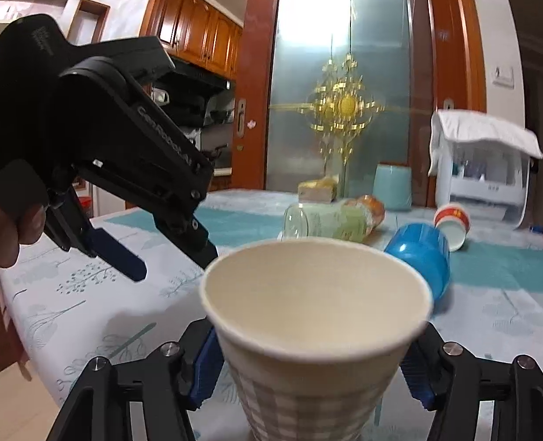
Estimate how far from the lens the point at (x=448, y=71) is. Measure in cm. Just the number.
80.7

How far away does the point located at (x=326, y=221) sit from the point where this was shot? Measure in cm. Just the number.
41.6

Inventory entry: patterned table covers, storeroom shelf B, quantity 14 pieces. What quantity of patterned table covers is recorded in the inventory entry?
14 pieces

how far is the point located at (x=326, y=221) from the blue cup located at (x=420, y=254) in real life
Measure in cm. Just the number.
18.9

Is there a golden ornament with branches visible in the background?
Yes, a golden branching ornament is visible in the background.

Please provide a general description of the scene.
The photograph shows an indoor room with a table covered by a leaf-patterned cloth, on which several colourful objects rest. Black gripper parts surround a pale, rounded object with a checked lower portion in the foreground. Wooden cabinetry and door frames stand in the background.

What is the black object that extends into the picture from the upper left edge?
It is part of the black robotic or hand-held gripper.

